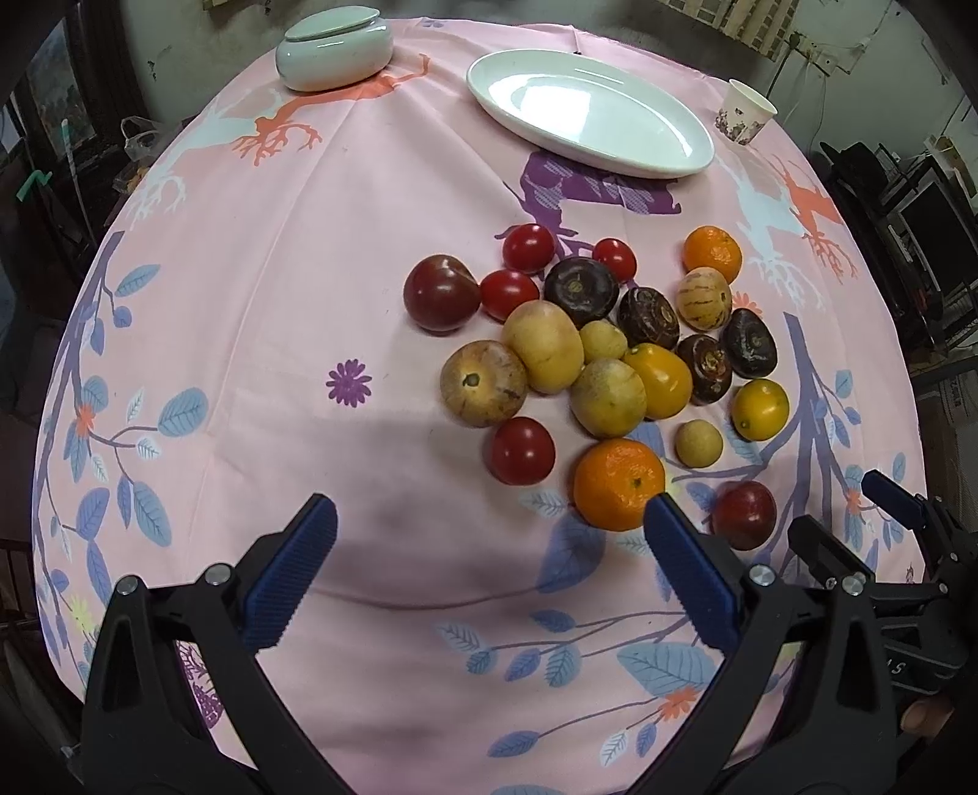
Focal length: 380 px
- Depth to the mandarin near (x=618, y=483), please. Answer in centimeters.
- I'd estimate 15.5 centimeters.
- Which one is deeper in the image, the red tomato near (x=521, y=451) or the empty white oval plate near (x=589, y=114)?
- The empty white oval plate sits farther back.
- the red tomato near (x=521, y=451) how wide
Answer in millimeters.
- It's about 32 millimeters across.
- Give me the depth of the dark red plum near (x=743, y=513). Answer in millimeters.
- 159 millimeters from the camera.
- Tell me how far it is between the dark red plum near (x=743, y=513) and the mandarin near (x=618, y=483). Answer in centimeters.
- 8.4 centimeters
